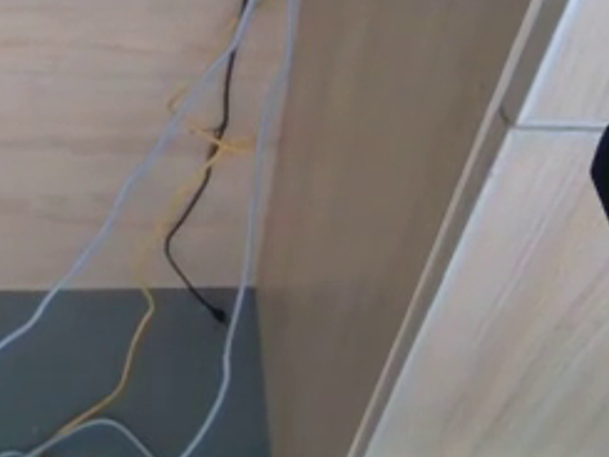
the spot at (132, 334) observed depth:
113.8 centimetres
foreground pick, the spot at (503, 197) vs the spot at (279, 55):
The spot at (503, 197)
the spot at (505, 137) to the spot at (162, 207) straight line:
69.9 centimetres
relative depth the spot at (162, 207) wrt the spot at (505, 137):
63.7 centimetres
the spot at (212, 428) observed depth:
108.6 centimetres
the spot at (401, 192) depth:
54.9 centimetres
